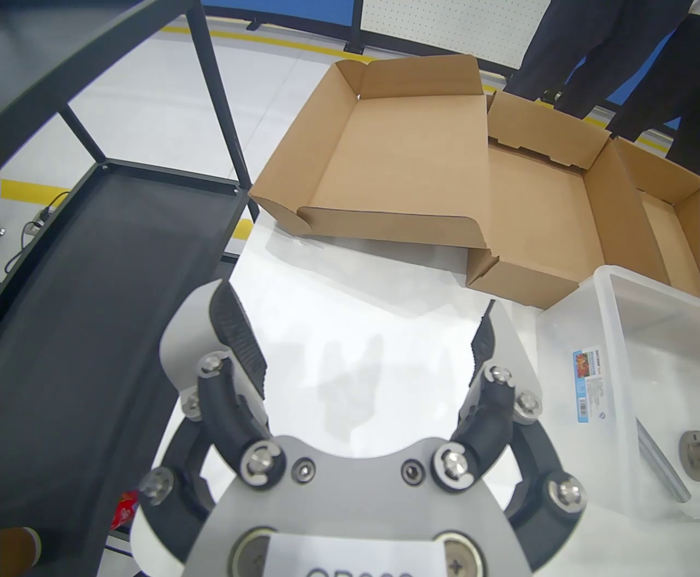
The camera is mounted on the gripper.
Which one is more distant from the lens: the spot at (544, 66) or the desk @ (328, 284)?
spot at (544, 66)
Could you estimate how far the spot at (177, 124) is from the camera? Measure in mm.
1227
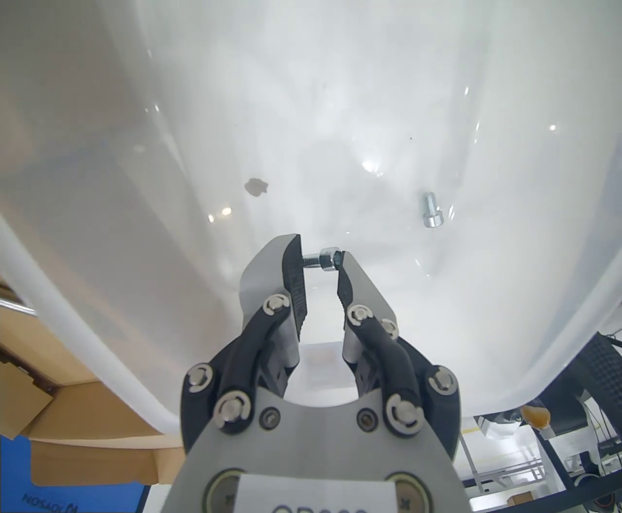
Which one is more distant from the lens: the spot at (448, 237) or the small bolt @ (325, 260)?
spot at (448, 237)
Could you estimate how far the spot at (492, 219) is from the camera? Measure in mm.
163
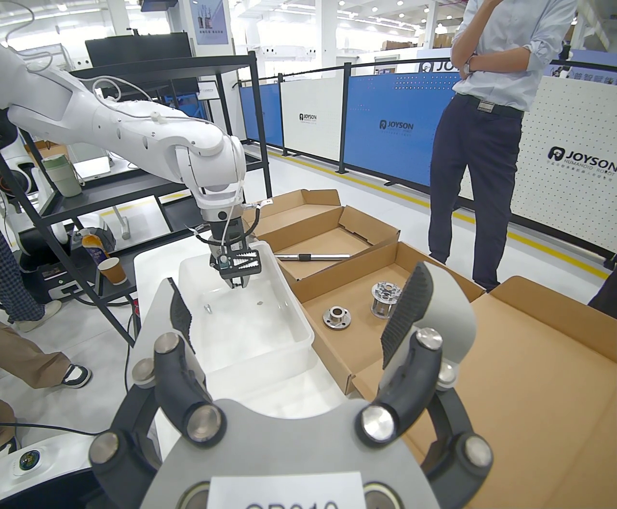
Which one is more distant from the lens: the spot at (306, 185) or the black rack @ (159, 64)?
spot at (306, 185)
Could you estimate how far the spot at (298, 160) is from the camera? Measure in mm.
3581
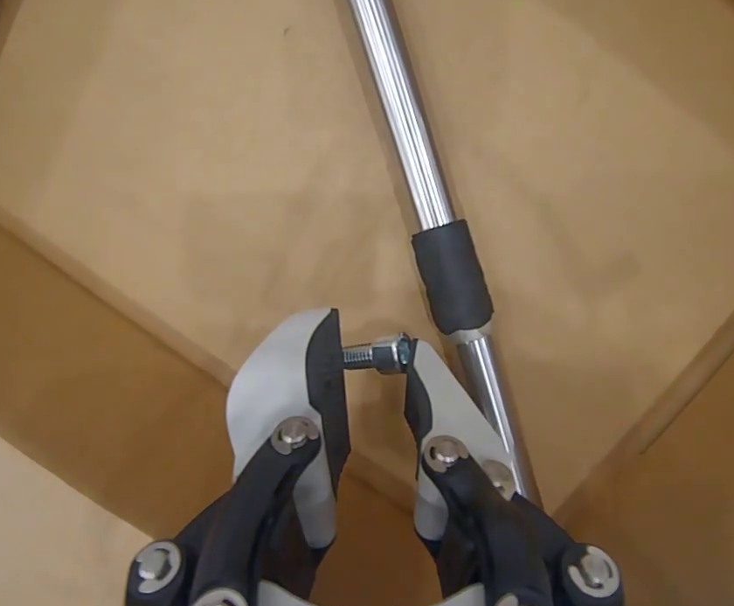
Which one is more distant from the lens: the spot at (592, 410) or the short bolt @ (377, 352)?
spot at (592, 410)
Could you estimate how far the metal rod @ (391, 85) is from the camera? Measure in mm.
131
